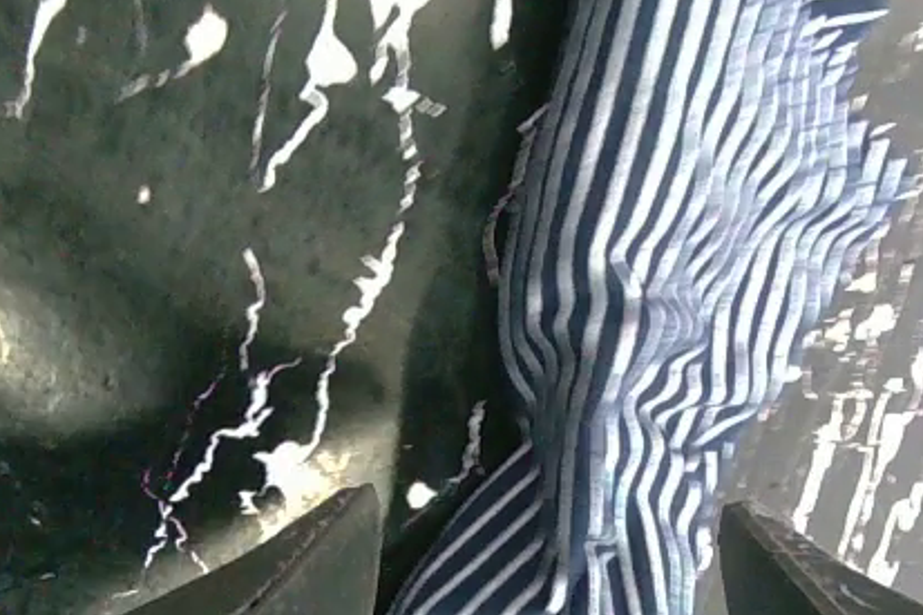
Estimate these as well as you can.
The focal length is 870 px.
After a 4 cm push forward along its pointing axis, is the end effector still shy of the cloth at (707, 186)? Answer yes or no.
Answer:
Yes
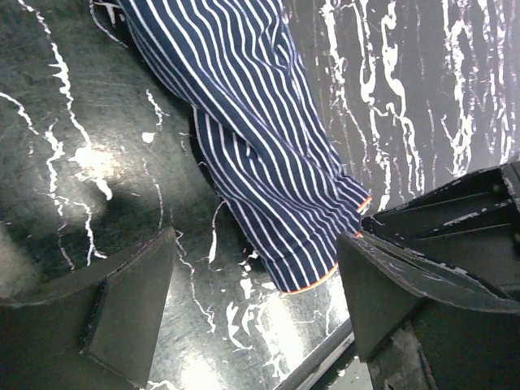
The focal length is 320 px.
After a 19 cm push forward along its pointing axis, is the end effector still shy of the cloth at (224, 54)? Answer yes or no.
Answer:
No
